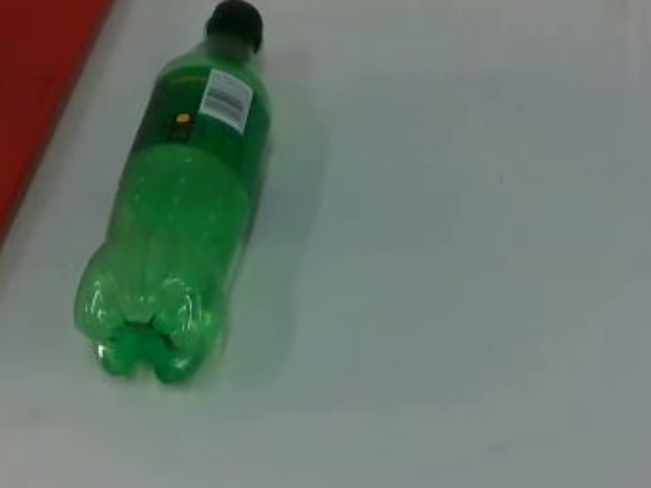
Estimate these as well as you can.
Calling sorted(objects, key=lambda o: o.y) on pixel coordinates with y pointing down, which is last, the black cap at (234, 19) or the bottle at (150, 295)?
The bottle
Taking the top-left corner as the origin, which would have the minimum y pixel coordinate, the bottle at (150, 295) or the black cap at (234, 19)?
The black cap
